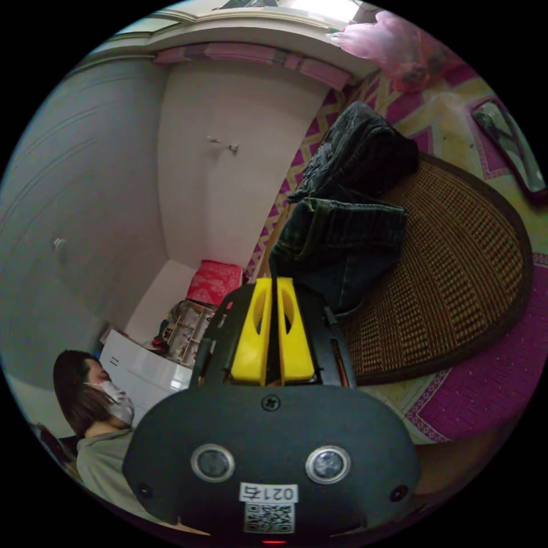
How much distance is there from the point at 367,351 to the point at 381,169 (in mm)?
376

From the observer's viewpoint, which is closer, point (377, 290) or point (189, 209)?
point (377, 290)

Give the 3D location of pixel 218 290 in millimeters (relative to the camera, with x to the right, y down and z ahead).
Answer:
(-1234, 250, 3311)

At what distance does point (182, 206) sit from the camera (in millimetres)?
2542

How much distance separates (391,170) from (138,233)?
352.5 centimetres

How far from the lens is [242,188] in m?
2.21

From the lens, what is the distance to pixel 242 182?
214.8 centimetres

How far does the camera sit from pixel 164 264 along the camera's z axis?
3458 millimetres

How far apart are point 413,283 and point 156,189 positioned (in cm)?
357.2

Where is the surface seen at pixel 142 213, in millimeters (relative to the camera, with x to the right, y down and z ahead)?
(-2420, -1175, 2189)

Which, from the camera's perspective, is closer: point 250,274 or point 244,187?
point 244,187

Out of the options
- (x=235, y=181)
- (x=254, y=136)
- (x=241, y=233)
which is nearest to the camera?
(x=254, y=136)

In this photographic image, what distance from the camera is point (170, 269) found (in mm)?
3479

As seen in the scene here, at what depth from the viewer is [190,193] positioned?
2350 millimetres

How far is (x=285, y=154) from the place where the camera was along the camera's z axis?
1.73 meters

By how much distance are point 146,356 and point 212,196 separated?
294.5cm

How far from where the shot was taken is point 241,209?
2.51 m

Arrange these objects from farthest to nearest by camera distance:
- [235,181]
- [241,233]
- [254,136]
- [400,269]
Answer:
[241,233], [235,181], [254,136], [400,269]

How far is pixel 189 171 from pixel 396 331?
3.01 meters

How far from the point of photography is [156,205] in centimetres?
244.1

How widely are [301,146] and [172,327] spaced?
12.600ft

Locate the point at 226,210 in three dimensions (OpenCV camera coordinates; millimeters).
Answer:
(-848, -1175, 2563)
